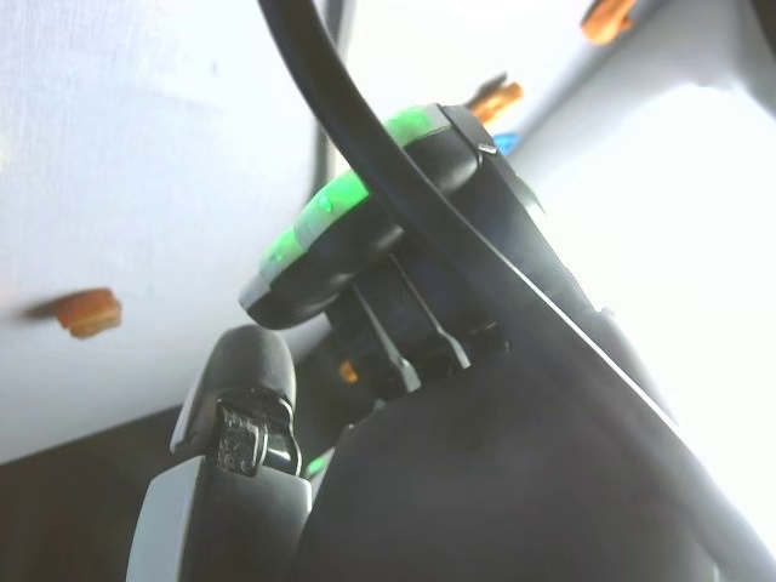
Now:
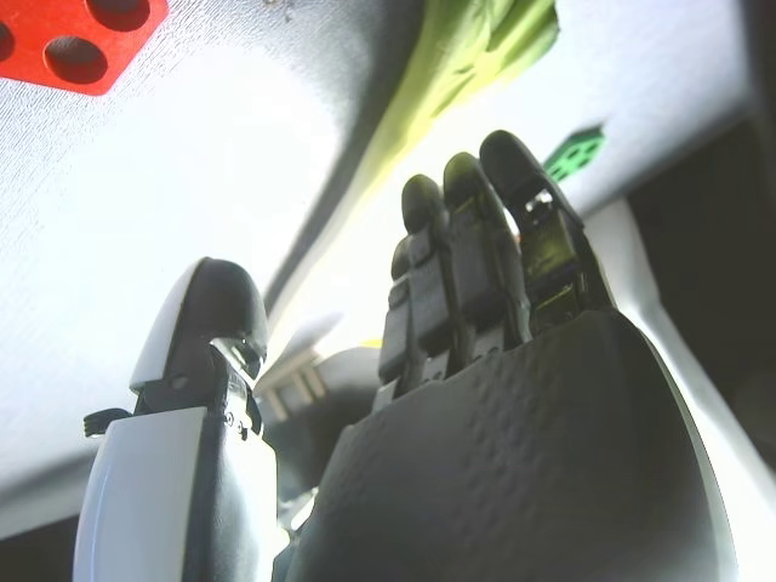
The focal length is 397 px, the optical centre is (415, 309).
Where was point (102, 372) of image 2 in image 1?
[181, 203]
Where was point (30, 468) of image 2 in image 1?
[164, 321]
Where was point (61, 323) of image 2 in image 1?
[124, 133]
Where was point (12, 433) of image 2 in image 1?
[134, 273]
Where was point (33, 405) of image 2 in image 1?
[138, 240]
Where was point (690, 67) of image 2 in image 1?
out of view
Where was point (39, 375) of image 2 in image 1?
[130, 201]
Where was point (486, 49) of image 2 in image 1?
out of view
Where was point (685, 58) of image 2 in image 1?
out of view
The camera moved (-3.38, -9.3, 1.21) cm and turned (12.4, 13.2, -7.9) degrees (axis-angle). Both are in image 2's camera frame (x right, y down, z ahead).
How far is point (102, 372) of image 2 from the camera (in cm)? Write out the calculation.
Match in image 1: (181, 203)
Lens distortion: small
Without the rotation = (181, 203) rotated by (-12.4, -13.2, 7.9) degrees = (66, 239)
Disparity in y = 239 - 372 = -133 px
Pixels from centre = 239 - 309 = -70 px
Depth = (focal length * move down - pixels from centre * move ahead) / disparity = (397 * (-9.3) - (-70) * 1.21) / (-133) = (-3692.1 - (-84.7)) / (-133) = -3607.4 / (-133) = 27.1 cm
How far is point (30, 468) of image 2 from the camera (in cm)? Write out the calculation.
Match in image 1: (164, 321)
Lens distortion: too large to triangulate
Depth by eye ≈ 36.9 cm
